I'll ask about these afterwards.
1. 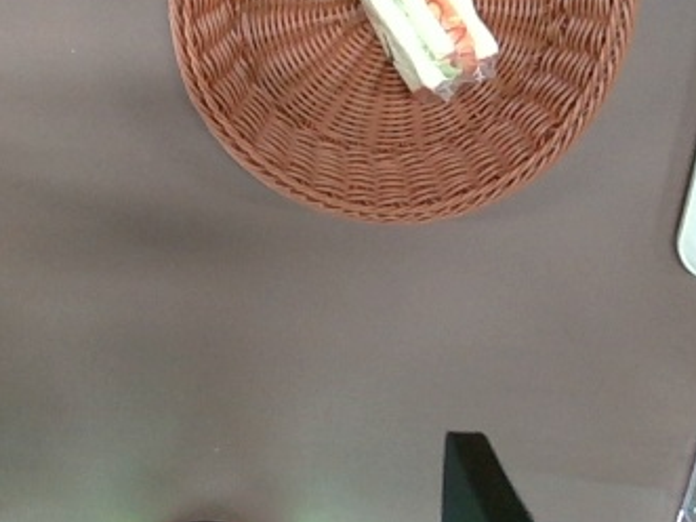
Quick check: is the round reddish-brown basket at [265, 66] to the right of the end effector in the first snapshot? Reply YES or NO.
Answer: YES
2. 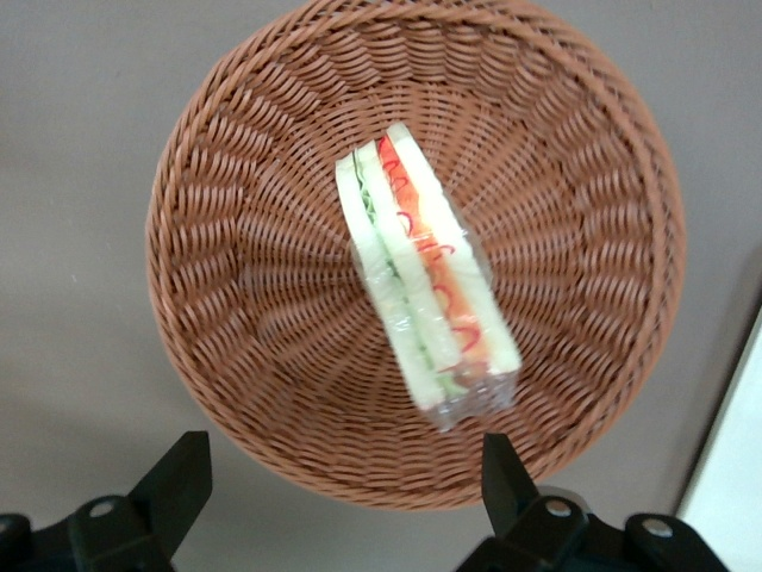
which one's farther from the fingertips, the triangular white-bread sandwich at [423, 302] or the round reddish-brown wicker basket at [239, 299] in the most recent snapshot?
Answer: The round reddish-brown wicker basket
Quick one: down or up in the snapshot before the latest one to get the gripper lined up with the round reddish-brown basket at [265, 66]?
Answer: Up
